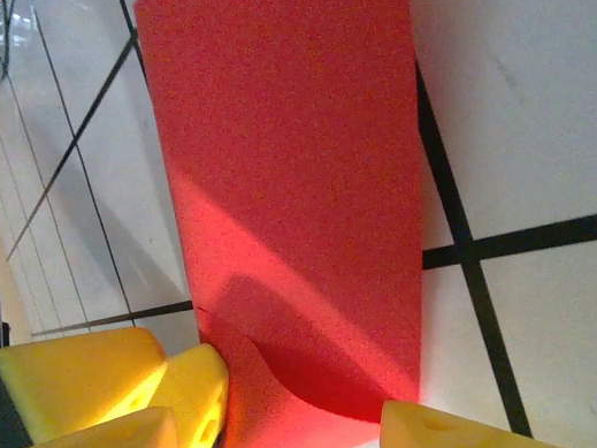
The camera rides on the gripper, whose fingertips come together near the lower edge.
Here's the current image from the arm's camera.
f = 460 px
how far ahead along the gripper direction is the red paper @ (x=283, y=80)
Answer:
4.5 cm
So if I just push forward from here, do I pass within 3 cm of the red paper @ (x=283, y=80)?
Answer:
no
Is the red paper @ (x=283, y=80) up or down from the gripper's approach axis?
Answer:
up
